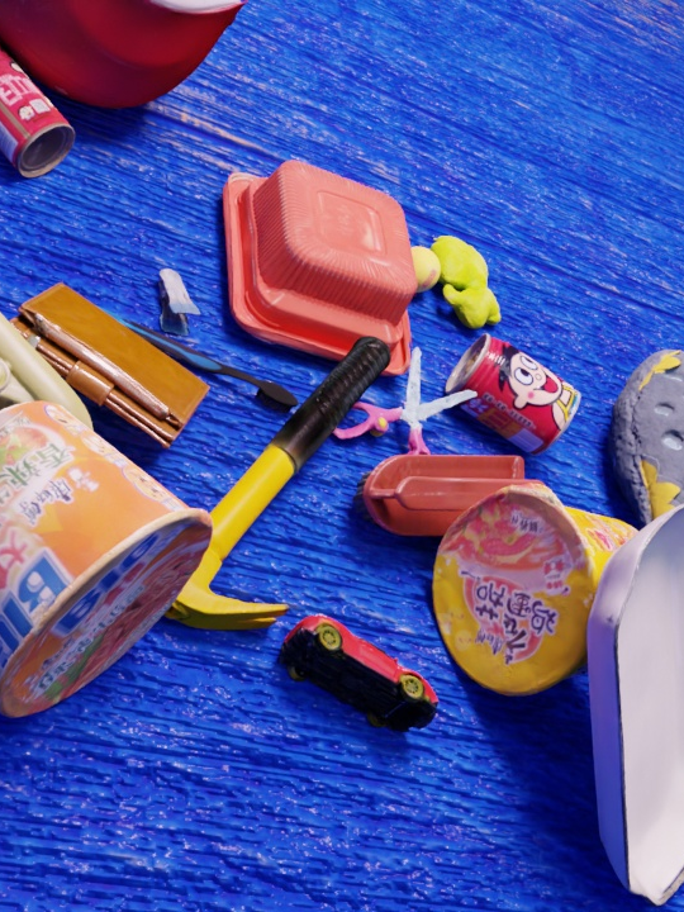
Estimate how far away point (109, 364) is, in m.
0.760
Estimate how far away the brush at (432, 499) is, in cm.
84.7
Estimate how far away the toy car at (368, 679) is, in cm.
73.8
